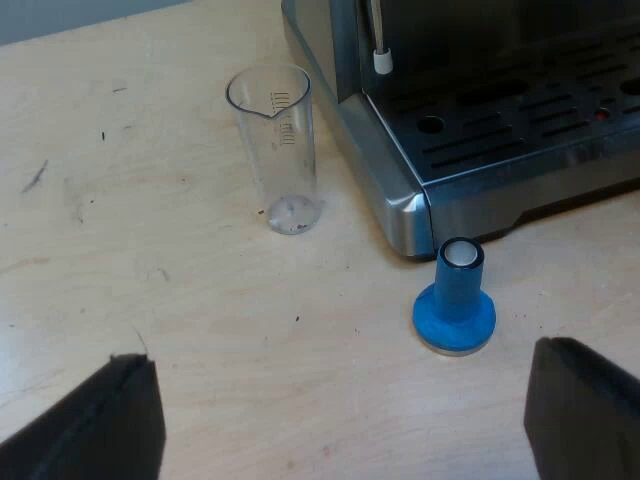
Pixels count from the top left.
**What is the distance between the camera and pixel (613, 63)?**
around 0.455 m

**Please report the distance between the lens and the blue tamper at (455, 306).**
around 0.350 m

**Tell me the distance from the viewpoint to pixel (545, 98).**
around 0.435 m

**How far back from the lens is the wooden table at (149, 250)?**
around 0.450 m

